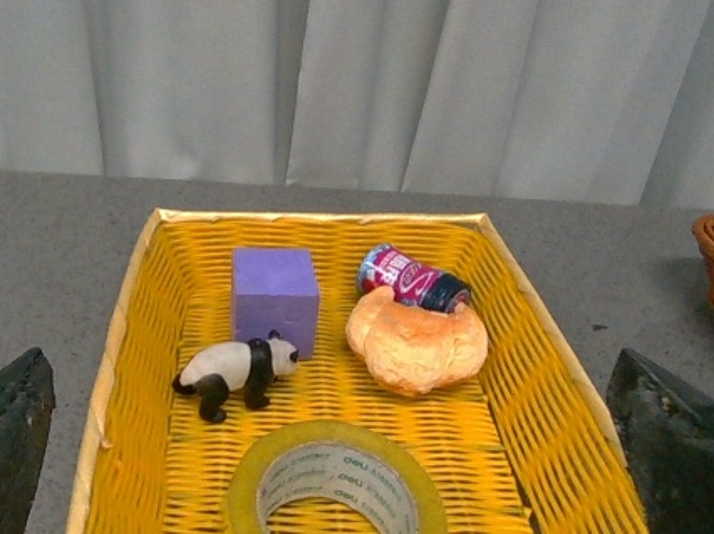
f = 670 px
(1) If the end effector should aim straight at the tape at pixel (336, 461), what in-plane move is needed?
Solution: right by 3 centimeters, down by 22 centimeters
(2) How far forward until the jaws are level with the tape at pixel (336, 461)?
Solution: 18 centimeters
